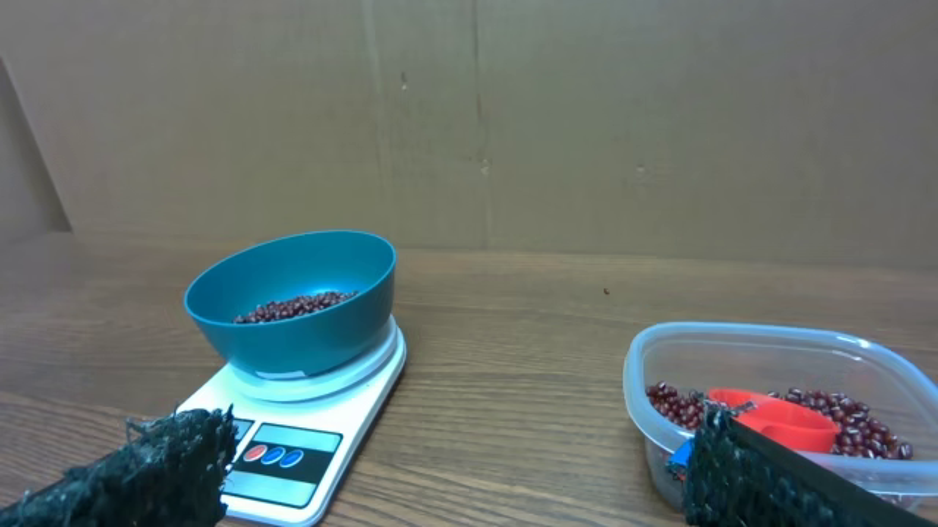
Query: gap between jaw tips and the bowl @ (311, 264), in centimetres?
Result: About 39.8 centimetres.
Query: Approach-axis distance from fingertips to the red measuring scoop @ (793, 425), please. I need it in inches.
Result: About 5.3 inches.
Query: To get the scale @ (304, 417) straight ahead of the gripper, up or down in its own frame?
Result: Down.
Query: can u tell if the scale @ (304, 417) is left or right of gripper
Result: Left.
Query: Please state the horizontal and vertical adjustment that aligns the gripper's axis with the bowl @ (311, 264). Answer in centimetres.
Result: 15.2 centimetres left, then 12.3 centimetres down.
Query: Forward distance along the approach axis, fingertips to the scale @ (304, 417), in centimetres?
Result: About 19.3 centimetres.
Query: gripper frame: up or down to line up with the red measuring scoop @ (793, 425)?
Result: Down.
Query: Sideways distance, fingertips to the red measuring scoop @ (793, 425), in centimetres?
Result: 18.7 centimetres right.
